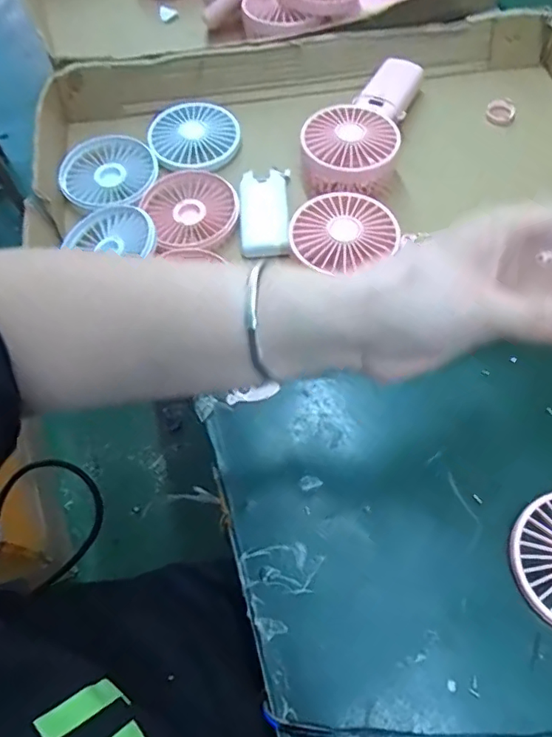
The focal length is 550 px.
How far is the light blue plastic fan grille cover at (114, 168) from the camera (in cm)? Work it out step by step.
Opposite edges: (57, 174), (158, 174)
Real size ~ 9.5 cm
Size in the image = 158 - 57 = 101 px
Depth = focal length * real size / size in the image = 550 * 9.5 / 101 = 51.7 cm
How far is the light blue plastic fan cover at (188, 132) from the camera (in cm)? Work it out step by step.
Opposite edges: (146, 136), (241, 136)
Real size ~ 9.1 cm
Size in the image = 241 - 146 = 95 px
Depth = focal length * real size / size in the image = 550 * 9.1 / 95 = 52.7 cm
